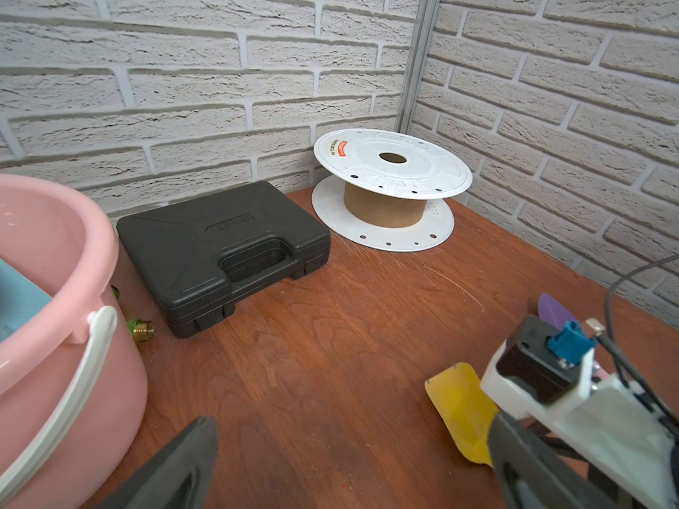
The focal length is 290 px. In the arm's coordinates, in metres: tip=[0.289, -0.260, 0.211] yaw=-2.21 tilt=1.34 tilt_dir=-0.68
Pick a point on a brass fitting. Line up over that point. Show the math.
Brass fitting: at (143, 329)
Going straight down, the gripper lands: below the image
Error right in the image: about -0.207 m
Error up in the image: about 0.156 m
Image right, in the arm's axes = (cos(yaw), sin(yaw)) = (cos(-2.21), sin(-2.21)) = (-0.597, -0.803)
Image up, in the arm's axes = (-sin(yaw), cos(yaw)) = (0.803, -0.597)
Move = error right * image right + error up * image up = -0.207 * (-0.597, -0.803) + 0.156 * (0.803, -0.597) = (0.249, 0.073) m
Goal = tip + move = (0.289, -0.260) + (0.249, 0.073) = (0.538, -0.187) m
Distance to move = sqrt(0.249^2 + 0.073^2) = 0.259 m
Lined up already (within 0.02 m)? 0.259 >= 0.02, so no
